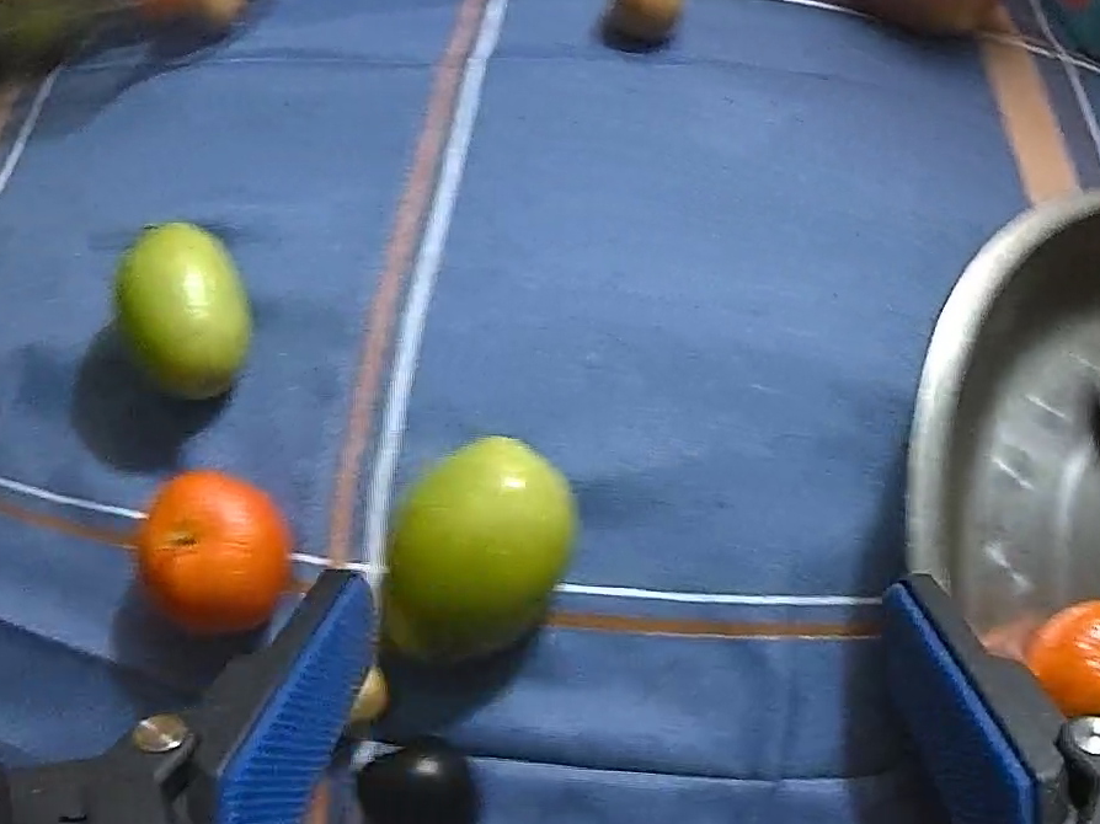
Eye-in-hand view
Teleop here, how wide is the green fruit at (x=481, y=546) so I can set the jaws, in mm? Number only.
38
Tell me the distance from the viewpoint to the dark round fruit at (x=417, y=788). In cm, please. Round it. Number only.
14
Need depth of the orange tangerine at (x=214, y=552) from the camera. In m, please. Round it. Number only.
0.15
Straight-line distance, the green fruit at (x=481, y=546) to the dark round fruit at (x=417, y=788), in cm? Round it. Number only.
6
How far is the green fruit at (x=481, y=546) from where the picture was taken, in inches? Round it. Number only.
6
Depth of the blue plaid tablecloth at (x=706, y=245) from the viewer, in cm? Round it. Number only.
21
